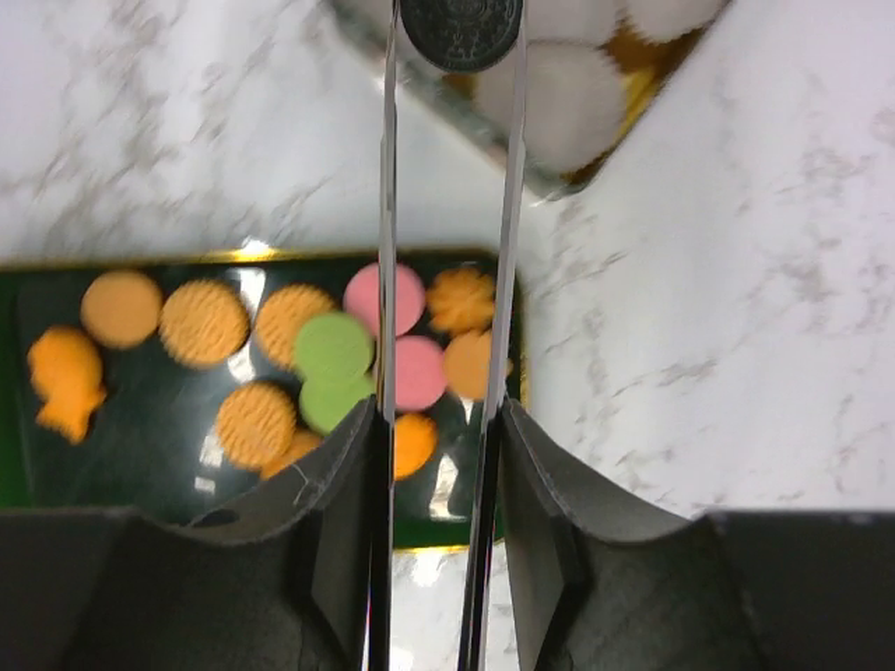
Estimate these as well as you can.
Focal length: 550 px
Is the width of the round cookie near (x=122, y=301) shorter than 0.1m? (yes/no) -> yes
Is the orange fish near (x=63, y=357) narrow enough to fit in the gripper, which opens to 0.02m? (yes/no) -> no
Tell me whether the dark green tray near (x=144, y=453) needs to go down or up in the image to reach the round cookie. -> up
